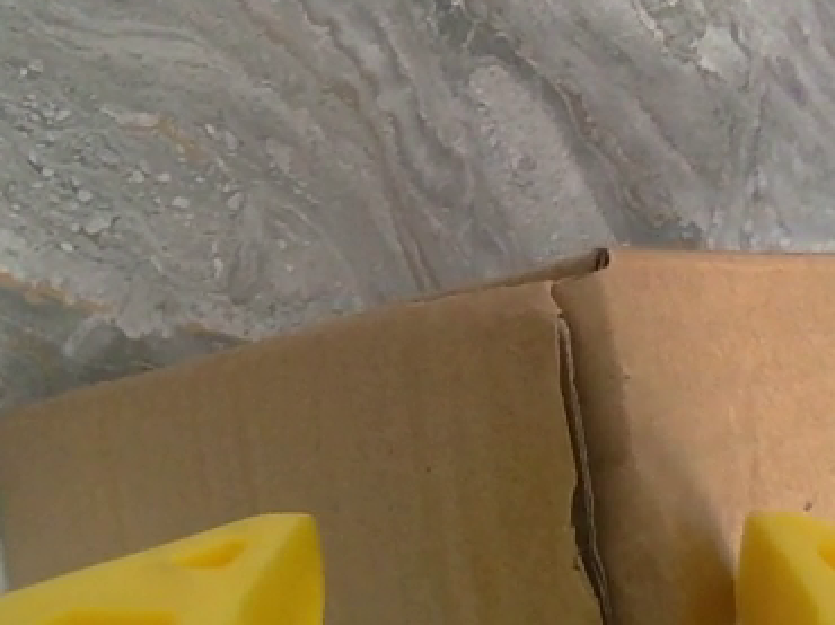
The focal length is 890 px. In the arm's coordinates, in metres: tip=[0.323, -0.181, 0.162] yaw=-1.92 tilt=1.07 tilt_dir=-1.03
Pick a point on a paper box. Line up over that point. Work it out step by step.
Paper box: pixel (461, 454)
Spot straight below the gripper: (521, 562)
Error right in the picture ≈ 0.001 m
Error up in the picture ≈ 0.012 m
Picture right, in the arm's axes = (cos(yaw), sin(yaw)) = (cos(-1.92), sin(-1.92)) = (-0.342, -0.940)
Picture up, in the arm's axes = (-sin(yaw), cos(yaw)) = (0.940, -0.342)
Move = error right * picture right + error up * picture up = 0.001 * (-0.342, -0.940) + 0.012 * (0.940, -0.342) = (0.011, -0.005) m
Goal = tip + move = (0.323, -0.181) + (0.011, -0.005) = (0.334, -0.186) m
Length of the move = sqrt(0.011^2 + (-0.005)^2) = 0.012 m
Lined up before moving (within 0.02 m)? 0.012 < 0.02, so yes
